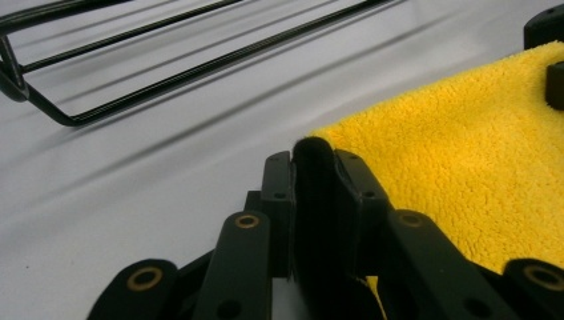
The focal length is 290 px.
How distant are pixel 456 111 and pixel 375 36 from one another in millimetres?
64

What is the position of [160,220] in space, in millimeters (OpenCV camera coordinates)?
(-45, 22, 107)

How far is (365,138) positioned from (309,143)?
0.024 m

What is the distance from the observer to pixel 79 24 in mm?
137

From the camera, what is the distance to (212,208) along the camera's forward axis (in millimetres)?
111

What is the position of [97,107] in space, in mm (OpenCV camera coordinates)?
(-78, -22, 121)

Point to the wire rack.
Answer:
(200,66)

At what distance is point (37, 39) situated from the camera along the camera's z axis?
0.132 m

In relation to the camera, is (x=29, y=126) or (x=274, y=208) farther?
(x=29, y=126)

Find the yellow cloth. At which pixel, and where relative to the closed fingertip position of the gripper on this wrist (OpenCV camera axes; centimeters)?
(466, 154), offset (6.4, -1.0, 0.1)

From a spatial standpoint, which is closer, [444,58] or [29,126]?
[29,126]

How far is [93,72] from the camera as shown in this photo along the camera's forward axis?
0.421ft

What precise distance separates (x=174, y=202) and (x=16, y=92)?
0.186 feet

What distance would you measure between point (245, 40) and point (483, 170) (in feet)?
0.397

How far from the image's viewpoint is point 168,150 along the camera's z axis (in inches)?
4.66

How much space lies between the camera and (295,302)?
0.085m

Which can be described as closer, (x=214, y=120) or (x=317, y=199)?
(x=317, y=199)

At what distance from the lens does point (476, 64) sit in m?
0.155

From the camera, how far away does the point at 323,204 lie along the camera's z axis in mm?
89
